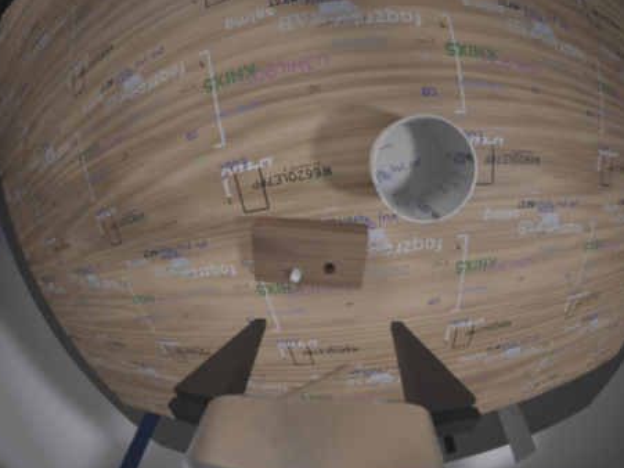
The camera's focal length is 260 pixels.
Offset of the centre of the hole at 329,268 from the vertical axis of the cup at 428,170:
10.5 centimetres
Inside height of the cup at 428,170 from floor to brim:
4.3 centimetres
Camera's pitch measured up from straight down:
23°
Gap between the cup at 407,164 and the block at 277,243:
2.9 centimetres
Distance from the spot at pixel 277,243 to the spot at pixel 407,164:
11.9 centimetres
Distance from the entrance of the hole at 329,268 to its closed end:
1.0 centimetres
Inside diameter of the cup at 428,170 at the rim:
6.6 centimetres
